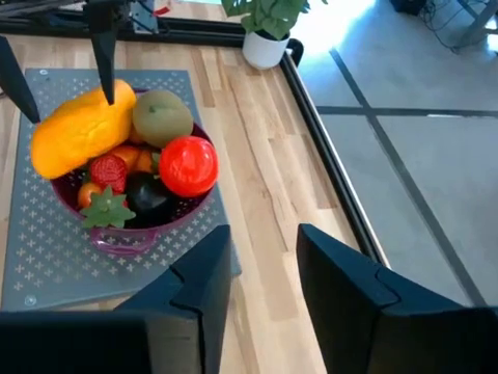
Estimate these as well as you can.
Q1. Distance of the purple bowl near (133,234) from the gripper fingertips in millimeters?
A1. 193 millimeters

